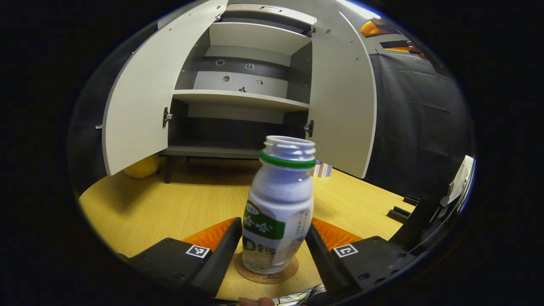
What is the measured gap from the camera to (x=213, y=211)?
10.63 inches

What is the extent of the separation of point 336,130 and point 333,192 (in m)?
0.256

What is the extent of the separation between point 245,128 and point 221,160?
0.222 meters

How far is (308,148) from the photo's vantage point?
0.295ft

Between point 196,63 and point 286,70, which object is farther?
point 286,70

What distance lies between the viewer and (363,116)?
0.797 ft

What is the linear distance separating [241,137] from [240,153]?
263mm

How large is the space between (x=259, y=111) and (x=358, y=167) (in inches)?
20.97

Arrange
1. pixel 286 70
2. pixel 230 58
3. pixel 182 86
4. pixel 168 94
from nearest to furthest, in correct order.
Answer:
pixel 168 94 < pixel 182 86 < pixel 230 58 < pixel 286 70

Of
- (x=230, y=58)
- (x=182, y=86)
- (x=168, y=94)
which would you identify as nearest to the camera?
(x=168, y=94)

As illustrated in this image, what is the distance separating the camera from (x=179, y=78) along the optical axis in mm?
311

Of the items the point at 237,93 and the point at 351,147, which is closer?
the point at 351,147

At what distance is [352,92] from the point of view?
0.854 ft

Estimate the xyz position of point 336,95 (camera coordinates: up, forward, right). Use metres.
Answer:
(0.190, 0.314, 0.183)

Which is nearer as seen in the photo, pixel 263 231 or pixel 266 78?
pixel 263 231

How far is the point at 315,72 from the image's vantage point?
15.61 inches

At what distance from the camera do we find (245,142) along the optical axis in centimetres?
61.7

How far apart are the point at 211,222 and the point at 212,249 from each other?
194mm

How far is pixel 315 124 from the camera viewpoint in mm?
412

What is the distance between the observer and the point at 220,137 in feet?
1.990

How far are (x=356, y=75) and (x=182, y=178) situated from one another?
64.2 cm

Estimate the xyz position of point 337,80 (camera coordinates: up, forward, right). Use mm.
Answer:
(243, 299, 190)

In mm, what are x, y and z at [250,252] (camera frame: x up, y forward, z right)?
(-112, 104, -22)
